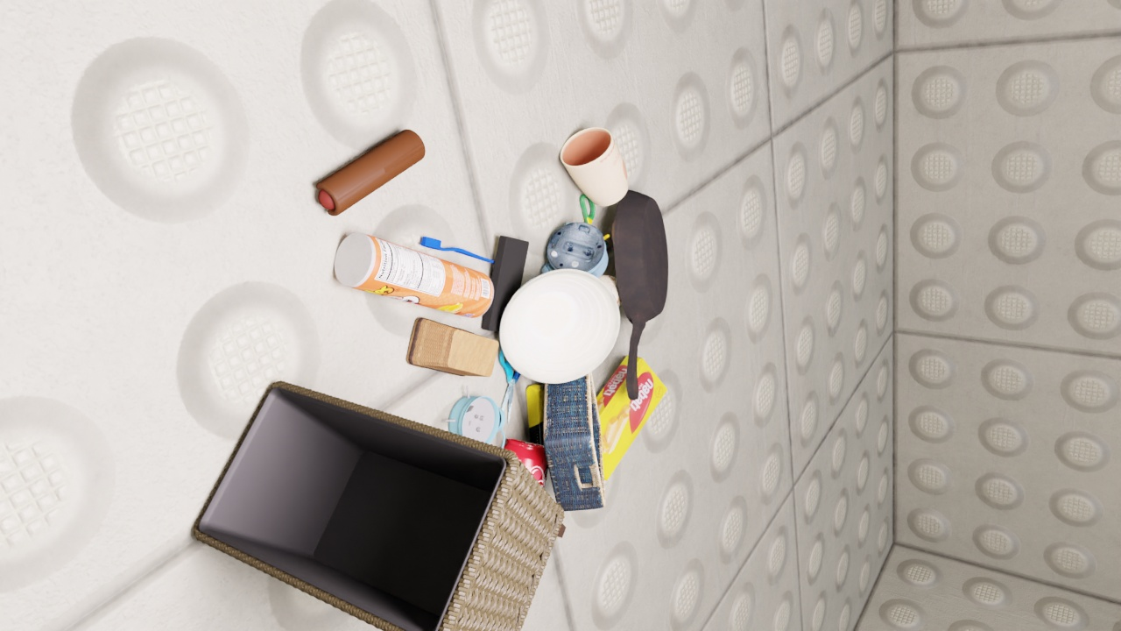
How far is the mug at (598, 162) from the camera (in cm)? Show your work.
Endpoints: (575, 132), (619, 202)
Real size ~ 12.7 cm
Size in pixels = sqrt((619 - 575)**2 + (202 - 132)**2) = 83 px
Focal length ~ 800 px
Distance from the camera = focal length * real size / size in pixels = 800 * 12.7 / 83 = 122.4 cm
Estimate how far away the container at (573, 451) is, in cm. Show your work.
Endpoints: (567, 382), (576, 510)
Real size ~ 19.0 cm
Size in pixels = sqrt((576 - 567)**2 + (510 - 382)**2) = 128 px
Distance from the camera = focal length * real size / size in pixels = 800 * 19.0 / 128 = 118.8 cm
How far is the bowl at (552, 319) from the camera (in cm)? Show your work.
Endpoints: (499, 328), (620, 328)
Real size ~ 17.6 cm
Size in pixels = 620 - 499 = 121 px
Distance from the camera = focal length * real size / size in pixels = 800 * 17.6 / 121 = 116.4 cm
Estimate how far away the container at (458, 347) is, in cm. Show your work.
Endpoints: (409, 339), (497, 361)
Real size ~ 11.7 cm
Size in pixels = sqrt((497 - 409)**2 + (361 - 339)**2) = 91 px
Distance from the camera = focal length * real size / size in pixels = 800 * 11.7 / 91 = 102.9 cm
